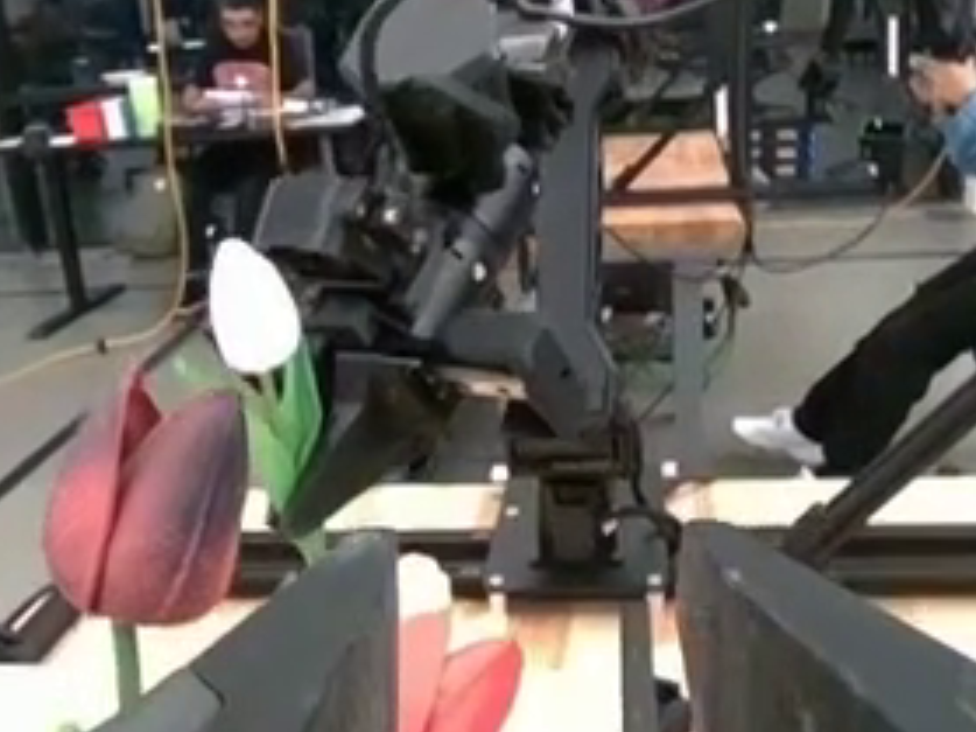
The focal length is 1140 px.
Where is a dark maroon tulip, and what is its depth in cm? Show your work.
Pixel: (152, 478)
Opposite edges: (123, 621), (169, 416)
Span in the image = sqrt((169 - 123)^2 + (621 - 416)^2) = 210 px
Real span: about 3.7 cm
Distance = focal length * real span / span in the image = 1140 * 3.7 / 210 = 20.1 cm
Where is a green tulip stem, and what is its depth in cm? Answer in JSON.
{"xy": [131, 649], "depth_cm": 21.3}
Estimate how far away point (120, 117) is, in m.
4.424
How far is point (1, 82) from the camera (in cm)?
490.8
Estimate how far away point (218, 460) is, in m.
0.205
